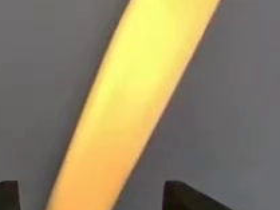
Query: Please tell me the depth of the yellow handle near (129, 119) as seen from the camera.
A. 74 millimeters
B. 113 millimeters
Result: B
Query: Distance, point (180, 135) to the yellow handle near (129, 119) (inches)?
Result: 0.7 inches.
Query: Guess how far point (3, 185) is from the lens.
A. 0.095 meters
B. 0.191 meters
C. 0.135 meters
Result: A
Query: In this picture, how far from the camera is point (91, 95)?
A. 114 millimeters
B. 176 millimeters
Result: A
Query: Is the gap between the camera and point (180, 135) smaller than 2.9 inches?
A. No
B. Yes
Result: A
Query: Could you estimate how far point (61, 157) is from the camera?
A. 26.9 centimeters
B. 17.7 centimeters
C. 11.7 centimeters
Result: C
